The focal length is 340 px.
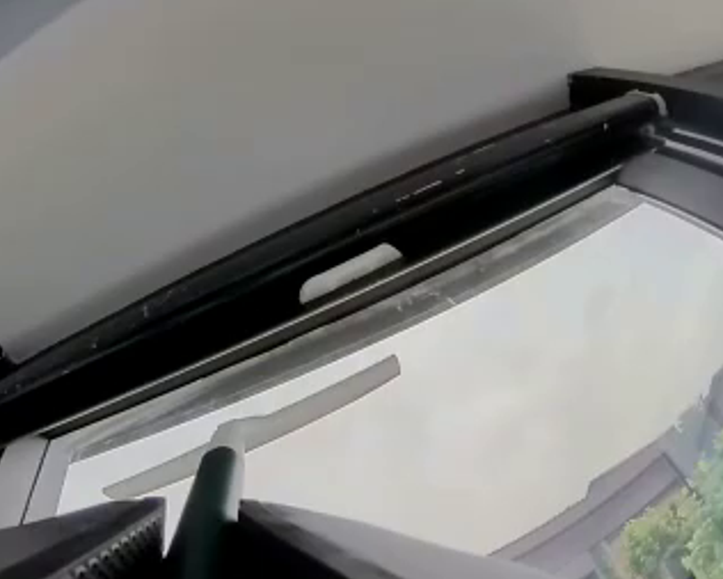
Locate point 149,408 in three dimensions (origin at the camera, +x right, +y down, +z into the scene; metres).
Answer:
(-0.207, 0.122, 0.291)

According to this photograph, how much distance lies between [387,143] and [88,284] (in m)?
0.366

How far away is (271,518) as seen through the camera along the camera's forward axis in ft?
0.258

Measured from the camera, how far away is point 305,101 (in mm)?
326

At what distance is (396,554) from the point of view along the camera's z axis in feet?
0.214

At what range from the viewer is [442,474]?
0.758ft

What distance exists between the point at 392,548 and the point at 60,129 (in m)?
0.381

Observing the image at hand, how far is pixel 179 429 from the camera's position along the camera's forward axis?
275 millimetres

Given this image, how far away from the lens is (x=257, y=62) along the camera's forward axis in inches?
11.40

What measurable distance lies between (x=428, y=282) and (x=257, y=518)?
30.7 cm

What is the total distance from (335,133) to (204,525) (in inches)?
14.03

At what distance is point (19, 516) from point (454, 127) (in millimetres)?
622

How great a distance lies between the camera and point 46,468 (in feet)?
0.765

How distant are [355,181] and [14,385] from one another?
1.324 feet

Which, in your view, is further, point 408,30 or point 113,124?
point 408,30

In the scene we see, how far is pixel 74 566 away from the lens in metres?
0.037

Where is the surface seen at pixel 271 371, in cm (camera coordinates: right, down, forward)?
(-8.2, 7.8, 31.7)

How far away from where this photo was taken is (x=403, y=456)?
24.4 centimetres

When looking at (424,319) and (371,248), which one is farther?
(424,319)

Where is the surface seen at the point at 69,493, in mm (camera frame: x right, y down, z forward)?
(-271, 207, 221)

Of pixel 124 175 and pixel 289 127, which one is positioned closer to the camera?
pixel 124 175
